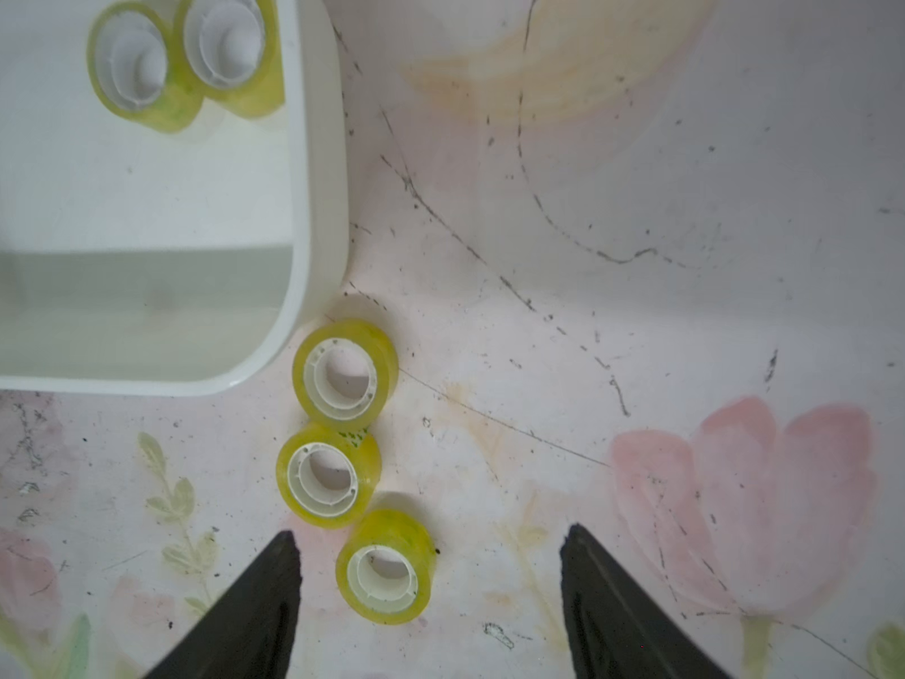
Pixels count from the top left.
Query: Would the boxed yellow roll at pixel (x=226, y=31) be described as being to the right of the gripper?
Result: no
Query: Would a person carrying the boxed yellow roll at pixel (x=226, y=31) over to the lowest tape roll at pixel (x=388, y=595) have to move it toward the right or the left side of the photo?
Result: right
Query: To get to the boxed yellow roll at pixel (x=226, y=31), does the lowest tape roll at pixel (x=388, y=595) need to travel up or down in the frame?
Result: up
